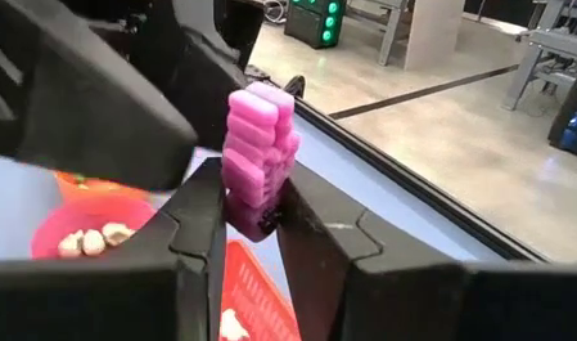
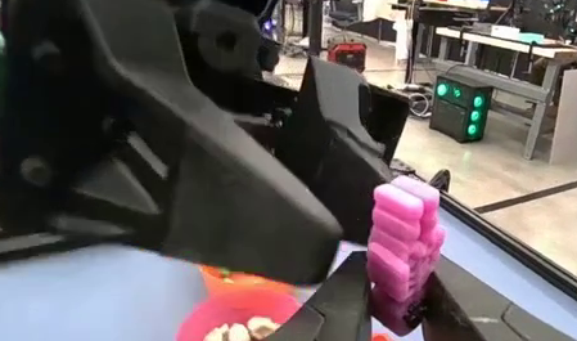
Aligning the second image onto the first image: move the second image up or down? Up
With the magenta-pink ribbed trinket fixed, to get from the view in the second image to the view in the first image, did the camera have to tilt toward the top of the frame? No
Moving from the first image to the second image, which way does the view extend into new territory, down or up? Up
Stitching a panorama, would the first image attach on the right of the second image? Yes
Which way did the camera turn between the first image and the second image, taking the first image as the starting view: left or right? Left
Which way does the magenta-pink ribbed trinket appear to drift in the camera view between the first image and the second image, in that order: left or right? Right
